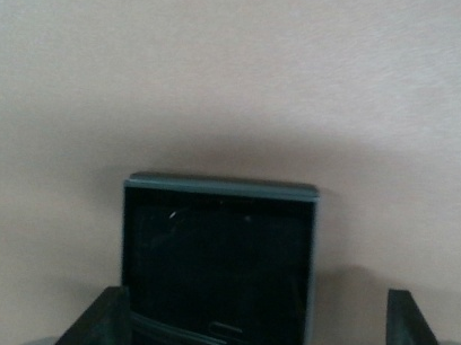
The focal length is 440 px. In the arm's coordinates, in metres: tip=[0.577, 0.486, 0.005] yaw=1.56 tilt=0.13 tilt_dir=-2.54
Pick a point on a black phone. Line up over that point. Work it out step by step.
Black phone: pixel (218, 248)
Going straight down, the gripper lands at: (262, 299)
Error right in the picture ≈ -0.014 m
Error up in the picture ≈ 0.023 m
Picture right, in the arm's axes = (cos(yaw), sin(yaw)) = (cos(1.56), sin(1.56)) = (0.011, 1.000)
Picture up, in the arm's axes = (-sin(yaw), cos(yaw)) = (-1.000, 0.011)
Move = error right × picture right + error up × picture up = -0.014 × (0.011, 1.000) + 0.023 × (-1.000, 0.011) = (-0.023, -0.014) m
Goal = tip + move = (0.577, 0.486) + (-0.023, -0.014) = (0.554, 0.472) m
Distance to move = √((-0.023)² + (-0.014)²) = 0.027 m
Lined up before the move (within 0.02 m)? 0.027 ≥ 0.02, so no
